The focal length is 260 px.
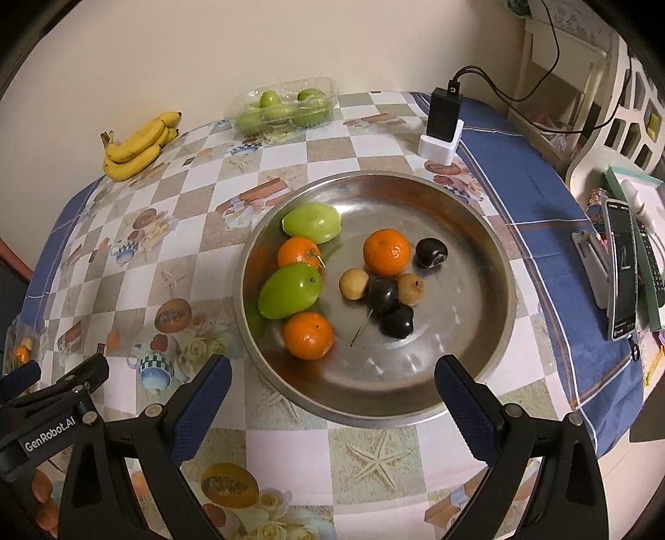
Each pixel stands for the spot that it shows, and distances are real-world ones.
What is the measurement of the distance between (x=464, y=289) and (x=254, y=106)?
0.436 metres

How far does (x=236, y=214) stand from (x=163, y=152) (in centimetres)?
35.4

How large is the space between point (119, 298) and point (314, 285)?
0.885 ft

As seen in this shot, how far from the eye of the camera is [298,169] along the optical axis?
30.4cm

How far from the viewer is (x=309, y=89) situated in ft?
1.192

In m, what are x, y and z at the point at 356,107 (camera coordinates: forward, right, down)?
(0.383, 0.047, -0.327)

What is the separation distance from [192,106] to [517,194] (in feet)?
2.062

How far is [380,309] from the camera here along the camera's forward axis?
190 mm

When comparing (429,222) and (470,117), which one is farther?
(470,117)

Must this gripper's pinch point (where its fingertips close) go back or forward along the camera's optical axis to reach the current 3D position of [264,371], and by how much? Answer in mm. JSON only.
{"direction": "forward", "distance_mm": 34}

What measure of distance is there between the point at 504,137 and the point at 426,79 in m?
0.214

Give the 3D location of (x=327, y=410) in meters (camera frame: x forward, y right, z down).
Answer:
(0.147, -0.003, 0.079)

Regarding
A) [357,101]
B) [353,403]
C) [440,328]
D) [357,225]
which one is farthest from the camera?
[357,101]

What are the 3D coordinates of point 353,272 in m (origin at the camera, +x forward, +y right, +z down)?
(0.203, 0.018, -0.010)

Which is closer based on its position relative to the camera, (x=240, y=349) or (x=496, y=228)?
(x=240, y=349)

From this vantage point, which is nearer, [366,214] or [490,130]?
[366,214]

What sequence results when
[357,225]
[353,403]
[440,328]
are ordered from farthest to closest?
1. [357,225]
2. [440,328]
3. [353,403]

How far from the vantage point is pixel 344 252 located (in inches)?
9.34

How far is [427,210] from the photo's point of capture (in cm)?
23.9

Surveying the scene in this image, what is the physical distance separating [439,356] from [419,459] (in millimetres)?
83

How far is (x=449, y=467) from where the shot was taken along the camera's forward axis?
0.137 meters

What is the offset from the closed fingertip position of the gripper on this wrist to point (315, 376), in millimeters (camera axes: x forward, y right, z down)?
(54, -13, 32)

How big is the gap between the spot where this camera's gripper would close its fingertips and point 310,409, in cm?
4.9

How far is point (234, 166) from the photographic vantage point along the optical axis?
32.5 centimetres

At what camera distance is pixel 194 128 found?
438 mm

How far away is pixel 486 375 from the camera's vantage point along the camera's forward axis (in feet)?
0.471

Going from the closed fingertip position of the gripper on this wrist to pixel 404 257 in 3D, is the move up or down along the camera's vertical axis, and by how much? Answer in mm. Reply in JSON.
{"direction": "up", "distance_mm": 59}
